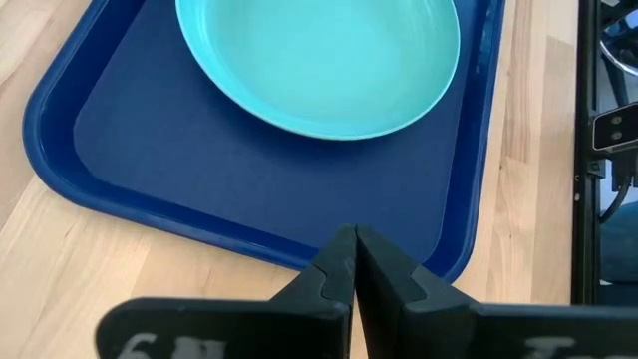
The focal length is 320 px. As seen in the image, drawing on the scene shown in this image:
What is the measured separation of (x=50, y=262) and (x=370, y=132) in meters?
0.250

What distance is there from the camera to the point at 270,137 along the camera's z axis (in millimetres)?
275

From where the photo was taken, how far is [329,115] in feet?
0.922

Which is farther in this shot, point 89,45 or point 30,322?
point 89,45

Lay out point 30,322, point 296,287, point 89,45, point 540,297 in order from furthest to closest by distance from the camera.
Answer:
point 540,297, point 89,45, point 30,322, point 296,287

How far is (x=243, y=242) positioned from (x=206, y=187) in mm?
56

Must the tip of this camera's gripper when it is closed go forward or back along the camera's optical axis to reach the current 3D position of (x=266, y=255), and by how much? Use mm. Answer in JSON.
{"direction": "forward", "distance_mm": 122}

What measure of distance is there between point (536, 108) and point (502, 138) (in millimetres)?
66

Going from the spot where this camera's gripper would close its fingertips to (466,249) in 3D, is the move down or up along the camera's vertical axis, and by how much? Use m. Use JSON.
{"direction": "down", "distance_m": 0.037}

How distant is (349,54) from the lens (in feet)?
0.994

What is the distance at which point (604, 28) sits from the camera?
402mm

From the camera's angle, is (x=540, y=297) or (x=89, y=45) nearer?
(x=89, y=45)

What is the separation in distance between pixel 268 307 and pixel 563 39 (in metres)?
0.507

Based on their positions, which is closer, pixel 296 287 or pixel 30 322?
pixel 296 287

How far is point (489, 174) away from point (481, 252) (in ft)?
0.259

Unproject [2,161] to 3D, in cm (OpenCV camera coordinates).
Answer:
(-22.8, -1.5, 22.8)

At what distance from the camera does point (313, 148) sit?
281 mm

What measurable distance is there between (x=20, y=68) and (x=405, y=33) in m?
0.329

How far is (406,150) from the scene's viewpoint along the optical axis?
30.2 centimetres

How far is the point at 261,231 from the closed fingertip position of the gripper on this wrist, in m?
0.156

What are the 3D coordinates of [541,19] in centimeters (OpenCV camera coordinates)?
(27.2, -20.2, 39.4)

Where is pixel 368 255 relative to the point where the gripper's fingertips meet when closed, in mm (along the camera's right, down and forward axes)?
(2, 0, -27)

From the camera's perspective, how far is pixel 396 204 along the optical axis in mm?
285

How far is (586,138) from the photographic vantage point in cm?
34.6

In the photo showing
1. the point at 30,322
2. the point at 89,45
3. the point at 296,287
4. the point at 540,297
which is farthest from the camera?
the point at 540,297

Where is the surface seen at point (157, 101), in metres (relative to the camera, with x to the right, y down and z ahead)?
(-0.134, -0.066, 0.261)

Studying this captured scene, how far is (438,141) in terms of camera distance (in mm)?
312
